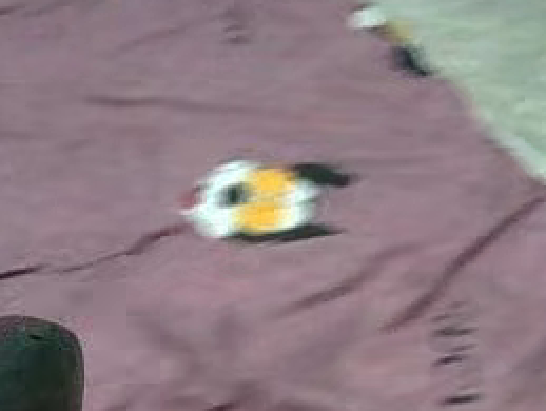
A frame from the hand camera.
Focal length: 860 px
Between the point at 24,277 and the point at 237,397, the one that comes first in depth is the point at 237,397.
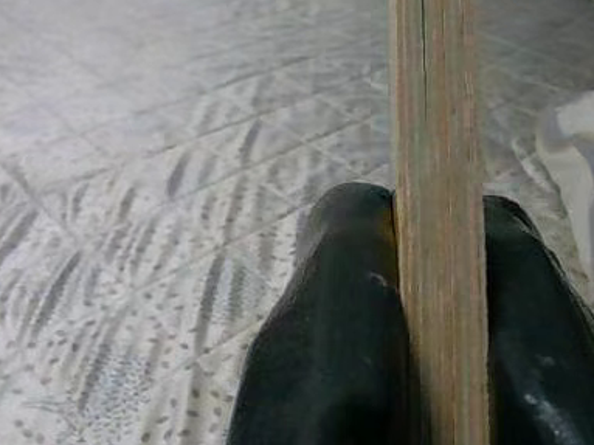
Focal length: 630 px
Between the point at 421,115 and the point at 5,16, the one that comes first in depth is the point at 421,115.
